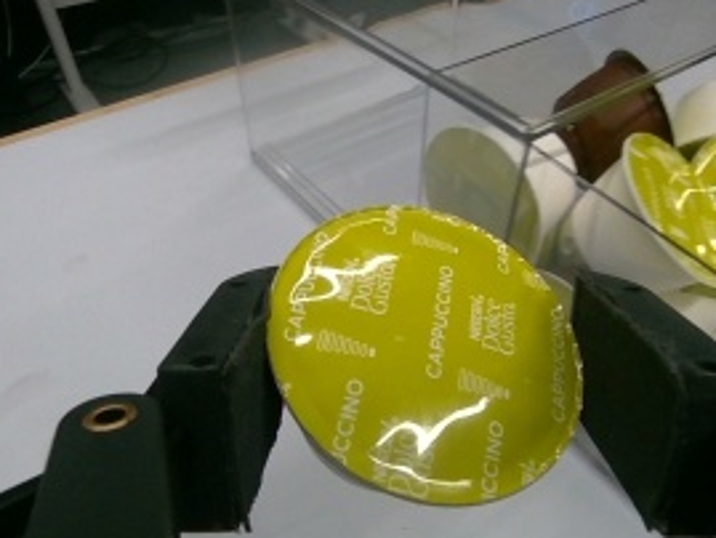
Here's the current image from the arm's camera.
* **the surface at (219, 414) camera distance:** 7.0 centimeters
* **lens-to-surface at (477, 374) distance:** 9.2 centimeters
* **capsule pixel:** (419, 352)
